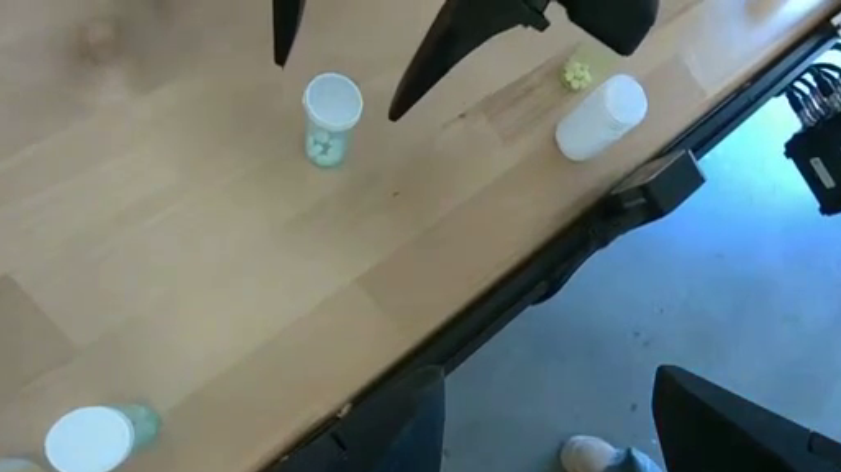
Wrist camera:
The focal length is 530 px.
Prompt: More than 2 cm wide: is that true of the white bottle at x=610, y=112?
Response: yes

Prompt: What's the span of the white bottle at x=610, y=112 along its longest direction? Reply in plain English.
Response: At full length, the white bottle at x=610, y=112 measures close to 6.6 cm.

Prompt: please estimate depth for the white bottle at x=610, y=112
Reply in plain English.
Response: The camera is separated from the white bottle at x=610, y=112 by 31.2 cm.

